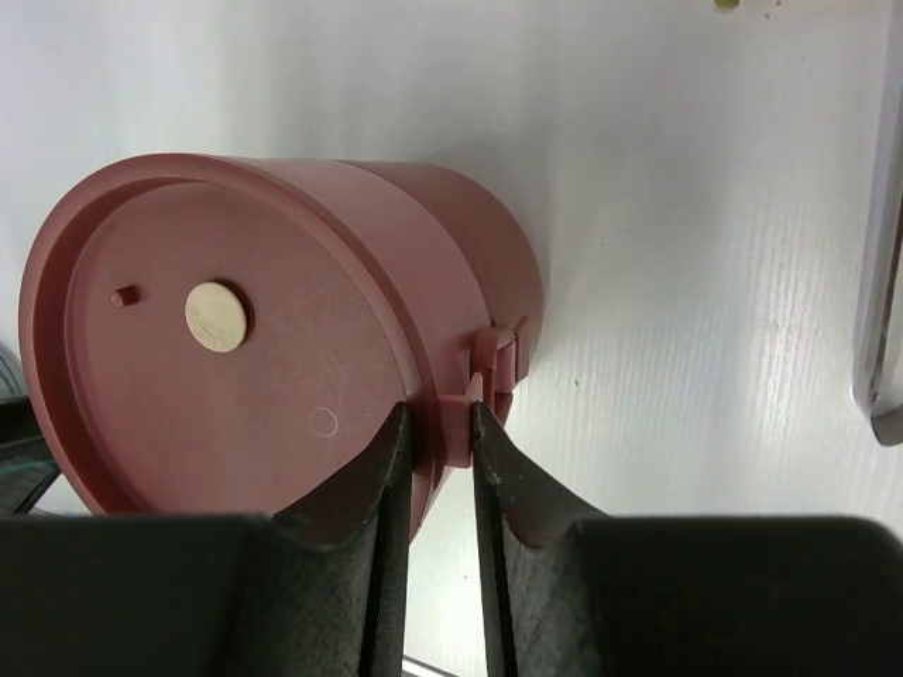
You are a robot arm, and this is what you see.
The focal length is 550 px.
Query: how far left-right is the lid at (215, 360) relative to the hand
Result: 2.8in to the left
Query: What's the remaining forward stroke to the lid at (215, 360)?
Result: 1.1in
